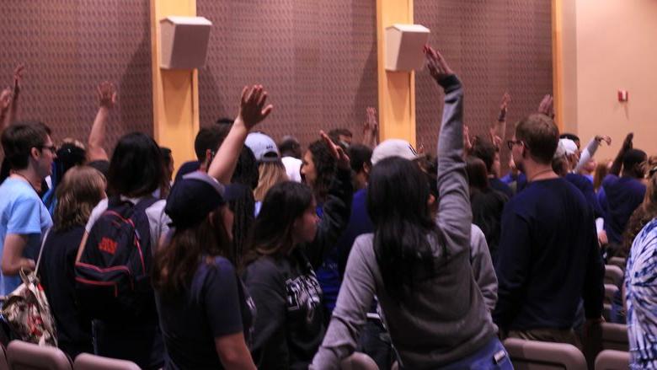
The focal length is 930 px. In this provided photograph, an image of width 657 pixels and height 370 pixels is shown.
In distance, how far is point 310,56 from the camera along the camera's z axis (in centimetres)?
920

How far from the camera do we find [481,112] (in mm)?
10711

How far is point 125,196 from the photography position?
11.2 ft

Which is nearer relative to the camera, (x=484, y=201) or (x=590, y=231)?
(x=590, y=231)

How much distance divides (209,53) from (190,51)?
48cm

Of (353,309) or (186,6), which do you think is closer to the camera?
(353,309)

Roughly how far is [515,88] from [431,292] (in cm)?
882

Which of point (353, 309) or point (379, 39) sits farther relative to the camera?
point (379, 39)

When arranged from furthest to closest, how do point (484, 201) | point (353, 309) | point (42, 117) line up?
point (42, 117) → point (484, 201) → point (353, 309)

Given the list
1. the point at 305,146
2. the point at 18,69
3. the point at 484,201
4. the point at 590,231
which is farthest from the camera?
the point at 305,146

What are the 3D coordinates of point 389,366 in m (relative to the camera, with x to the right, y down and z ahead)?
(0.28, 0.82, 4.22)

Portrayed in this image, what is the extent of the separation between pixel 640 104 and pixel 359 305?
1033cm

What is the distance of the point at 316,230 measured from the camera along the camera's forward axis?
11.4 feet

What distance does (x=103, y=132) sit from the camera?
18.0ft

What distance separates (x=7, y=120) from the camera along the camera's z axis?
227 inches

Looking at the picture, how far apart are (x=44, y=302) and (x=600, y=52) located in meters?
9.41

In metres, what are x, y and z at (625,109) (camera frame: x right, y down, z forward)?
(3.81, -0.97, 11.92)

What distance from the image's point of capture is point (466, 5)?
416 inches

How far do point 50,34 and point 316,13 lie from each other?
9.13ft

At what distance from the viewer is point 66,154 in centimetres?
517

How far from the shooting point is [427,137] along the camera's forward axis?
10.2m

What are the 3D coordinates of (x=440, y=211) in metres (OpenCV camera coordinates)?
(0.33, 0.08, 2.72)

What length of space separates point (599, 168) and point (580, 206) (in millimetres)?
4946
